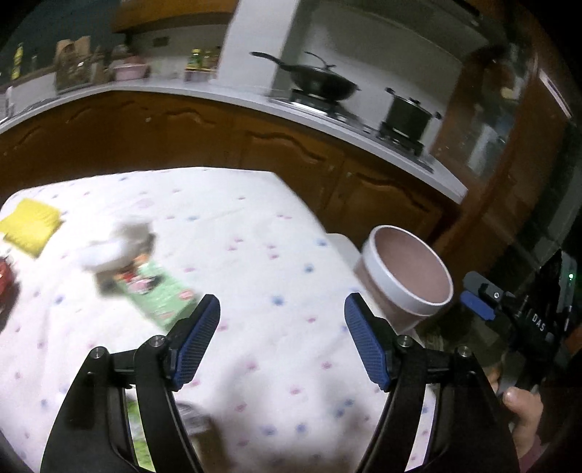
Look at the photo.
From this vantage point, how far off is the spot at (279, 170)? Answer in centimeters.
~85 centimeters

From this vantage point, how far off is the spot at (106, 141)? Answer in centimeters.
~99 centimeters

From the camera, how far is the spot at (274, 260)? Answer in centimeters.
~30 centimeters

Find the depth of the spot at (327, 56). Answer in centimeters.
~94 centimeters

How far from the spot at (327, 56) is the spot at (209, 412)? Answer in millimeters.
~1468 millimeters

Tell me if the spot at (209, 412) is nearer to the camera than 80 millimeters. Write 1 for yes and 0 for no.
0

